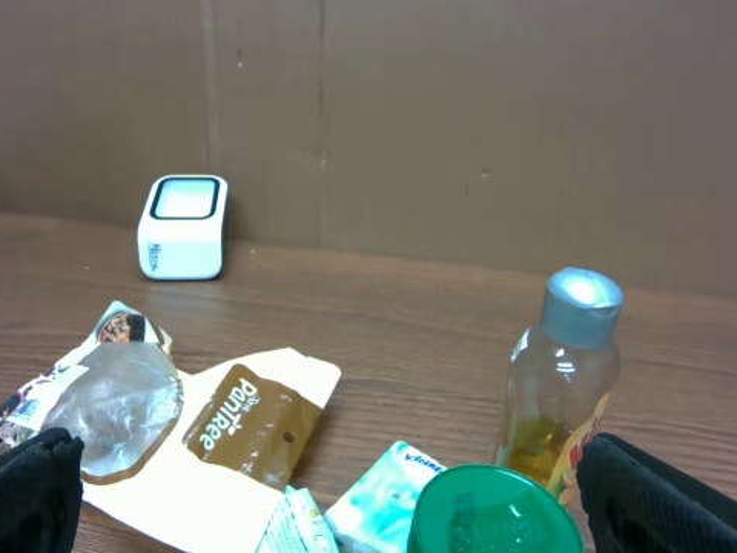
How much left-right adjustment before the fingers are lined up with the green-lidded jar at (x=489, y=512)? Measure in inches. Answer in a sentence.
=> The horizontal offset in the image from the tool tip to the green-lidded jar at (x=489, y=512) is 2.3 inches right.
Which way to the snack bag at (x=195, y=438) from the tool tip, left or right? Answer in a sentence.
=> In the photo, the snack bag at (x=195, y=438) is found to the left of the gripper.
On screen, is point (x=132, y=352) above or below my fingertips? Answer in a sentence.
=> In the image, point (x=132, y=352) is above the fingertips.
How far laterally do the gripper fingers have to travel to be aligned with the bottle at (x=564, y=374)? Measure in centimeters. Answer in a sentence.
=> The off-center distance of the bottle at (x=564, y=374) from the gripper centerline is 9.8 centimeters right.
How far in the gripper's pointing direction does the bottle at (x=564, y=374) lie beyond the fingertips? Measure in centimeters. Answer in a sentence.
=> Along the tool axis, the bottle at (x=564, y=374) sits beyond the tool tip by 11.1 centimeters.
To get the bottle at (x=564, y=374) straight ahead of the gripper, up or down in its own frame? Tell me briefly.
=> It's down.
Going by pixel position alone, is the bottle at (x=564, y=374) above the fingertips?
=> Yes.
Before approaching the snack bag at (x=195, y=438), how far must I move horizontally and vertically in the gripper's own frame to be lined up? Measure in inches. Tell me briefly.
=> Go 3.3 inches left and 5.1 inches down.
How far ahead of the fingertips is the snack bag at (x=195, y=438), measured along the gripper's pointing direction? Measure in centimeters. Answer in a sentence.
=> For the fingertips to be even with the snack bag at (x=195, y=438), the arm must advance 14.3 centimeters.
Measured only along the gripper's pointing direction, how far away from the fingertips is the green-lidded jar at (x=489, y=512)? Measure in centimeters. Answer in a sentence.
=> Along the gripper's pointing direction, the green-lidded jar at (x=489, y=512) lies ahead of the fingertips by 7.2 centimeters.
